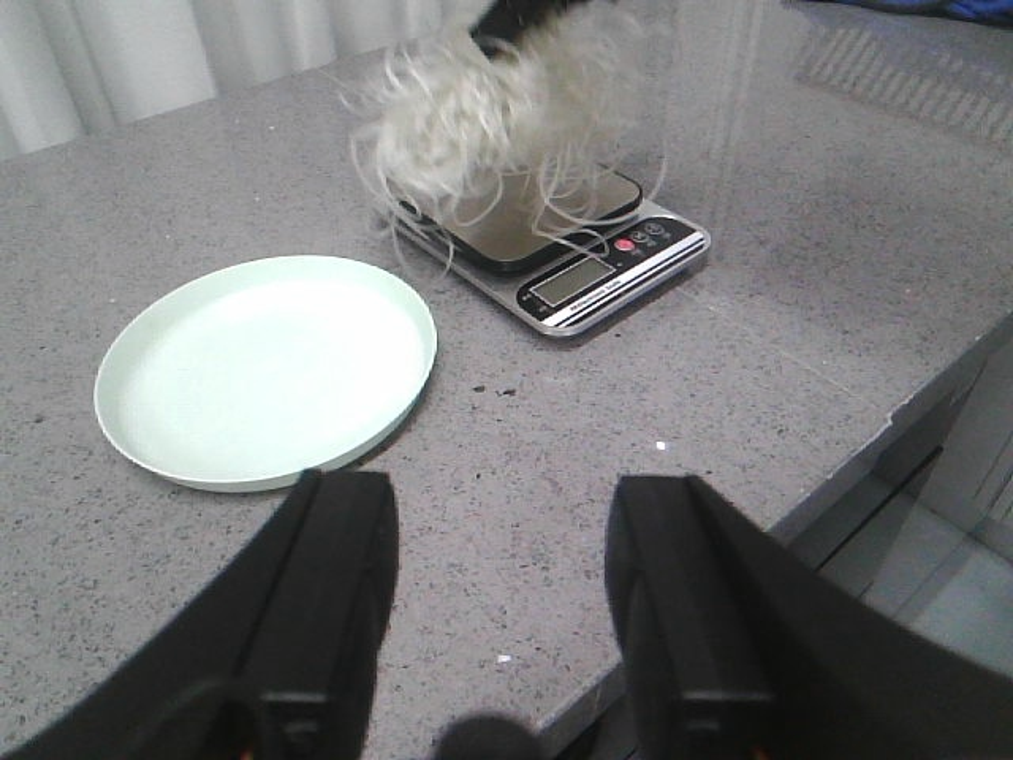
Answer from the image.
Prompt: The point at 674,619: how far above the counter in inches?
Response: About 8.9 inches.

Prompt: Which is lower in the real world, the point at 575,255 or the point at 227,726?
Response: The point at 575,255.

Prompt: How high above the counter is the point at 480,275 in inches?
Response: About 0.9 inches.

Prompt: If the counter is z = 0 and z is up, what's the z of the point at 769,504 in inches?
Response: About 0.0 inches.

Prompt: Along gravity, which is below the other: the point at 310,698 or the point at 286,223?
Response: The point at 286,223.

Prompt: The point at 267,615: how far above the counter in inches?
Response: About 9.1 inches.

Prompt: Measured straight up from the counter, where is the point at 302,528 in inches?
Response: About 8.9 inches.

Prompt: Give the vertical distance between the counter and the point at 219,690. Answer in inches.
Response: About 9.3 inches.

